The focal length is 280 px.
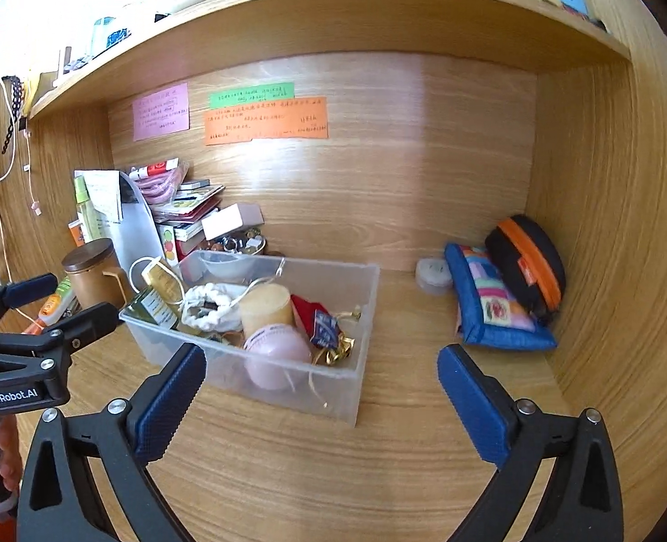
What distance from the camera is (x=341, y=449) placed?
0.201m

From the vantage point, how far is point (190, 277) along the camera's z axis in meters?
0.352

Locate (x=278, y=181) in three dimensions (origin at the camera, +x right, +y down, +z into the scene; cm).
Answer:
(-8.6, -14.1, 41.9)

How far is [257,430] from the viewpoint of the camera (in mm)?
215

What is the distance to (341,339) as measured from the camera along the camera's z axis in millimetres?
293

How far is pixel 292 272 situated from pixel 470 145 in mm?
308

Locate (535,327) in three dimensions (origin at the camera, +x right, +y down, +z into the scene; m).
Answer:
(0.235, 0.065, 0.257)

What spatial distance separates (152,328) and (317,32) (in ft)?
1.142

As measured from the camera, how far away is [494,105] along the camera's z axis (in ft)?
0.978

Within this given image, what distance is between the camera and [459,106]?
31.3 cm

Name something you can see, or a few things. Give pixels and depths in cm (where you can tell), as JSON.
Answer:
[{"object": "red packet", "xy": [309, 315], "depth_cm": 28.5}, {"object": "pink round case", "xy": [277, 354]}, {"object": "blue pencil case", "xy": [492, 308], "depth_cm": 26.9}, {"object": "black-and-orange zip case", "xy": [526, 263], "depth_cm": 25.9}]

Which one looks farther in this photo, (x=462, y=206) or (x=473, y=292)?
(x=462, y=206)

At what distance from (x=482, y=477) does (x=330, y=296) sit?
0.884 feet

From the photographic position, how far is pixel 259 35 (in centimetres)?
21.0

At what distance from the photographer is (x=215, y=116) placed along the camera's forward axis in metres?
0.374

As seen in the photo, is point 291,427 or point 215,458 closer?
point 215,458

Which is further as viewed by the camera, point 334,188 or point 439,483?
point 334,188

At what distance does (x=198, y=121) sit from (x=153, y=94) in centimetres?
12.5
